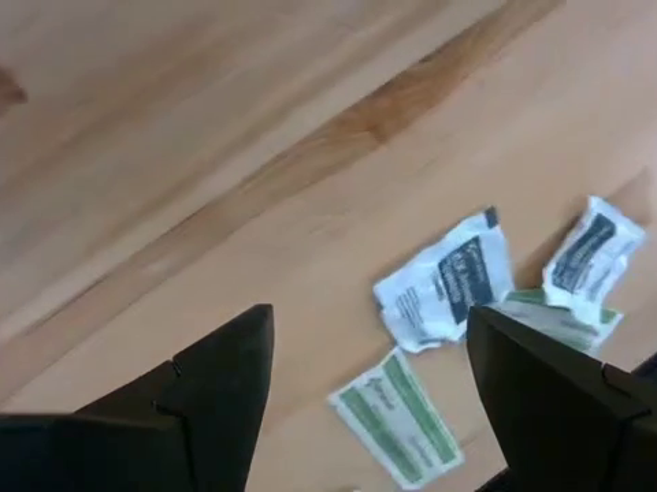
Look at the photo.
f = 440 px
Q: Guess how far the point at (37,174) is from the lens.
A) 0.208 m
B) 0.104 m
A: B
Q: Give me the range from the camera to the point at (104,375).
A) 0.235 m
B) 0.411 m
C) 0.134 m
D) 0.076 m
A: C
Q: Looking at this photo, what's the depth of the point at (30,261)?
A) 0.112 m
B) 0.031 m
C) 0.213 m
D) 0.059 m
A: A
Q: Please determine how far apart the point at (37,174) and the point at (494,125) are.
A) 0.039 m
B) 0.133 m
C) 0.246 m
D) 0.072 m
A: B
Q: Which is closer to the camera if you compare the point at (494,125) and the point at (28,234)?
A) the point at (28,234)
B) the point at (494,125)
A: A
